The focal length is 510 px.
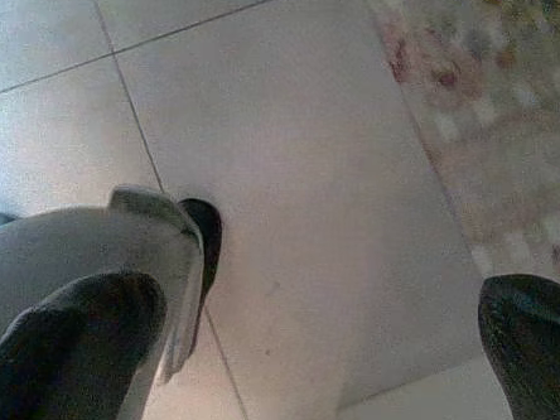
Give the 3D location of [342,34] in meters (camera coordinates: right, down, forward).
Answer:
(0.074, -0.206, 0.613)

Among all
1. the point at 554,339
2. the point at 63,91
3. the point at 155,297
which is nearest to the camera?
the point at 554,339

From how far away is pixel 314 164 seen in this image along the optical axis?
0.61 m

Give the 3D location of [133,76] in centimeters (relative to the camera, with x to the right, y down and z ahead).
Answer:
(-17.2, -15.6, 60.8)

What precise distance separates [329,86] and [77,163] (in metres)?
0.31

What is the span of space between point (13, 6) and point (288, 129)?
13.80 inches

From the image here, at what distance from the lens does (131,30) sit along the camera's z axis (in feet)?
2.00

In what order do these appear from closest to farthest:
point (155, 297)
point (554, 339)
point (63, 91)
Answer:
1. point (554, 339)
2. point (155, 297)
3. point (63, 91)

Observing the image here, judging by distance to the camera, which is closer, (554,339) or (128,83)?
(554,339)

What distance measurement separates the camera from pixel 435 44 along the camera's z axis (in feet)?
2.02

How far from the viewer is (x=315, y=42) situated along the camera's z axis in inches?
24.12

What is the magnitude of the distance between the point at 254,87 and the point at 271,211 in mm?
147

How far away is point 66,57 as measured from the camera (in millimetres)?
608

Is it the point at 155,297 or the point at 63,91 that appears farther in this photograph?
the point at 63,91

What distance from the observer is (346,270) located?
61.7 cm

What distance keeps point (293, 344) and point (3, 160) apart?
409mm

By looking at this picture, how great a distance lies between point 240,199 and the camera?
2.004 ft

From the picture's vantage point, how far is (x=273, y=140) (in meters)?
0.61

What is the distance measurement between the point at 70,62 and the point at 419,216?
0.45 meters

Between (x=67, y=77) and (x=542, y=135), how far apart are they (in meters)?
0.57

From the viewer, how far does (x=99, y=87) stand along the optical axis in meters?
0.61

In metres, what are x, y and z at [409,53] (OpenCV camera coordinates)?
(0.153, -0.185, 0.615)

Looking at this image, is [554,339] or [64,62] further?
[64,62]
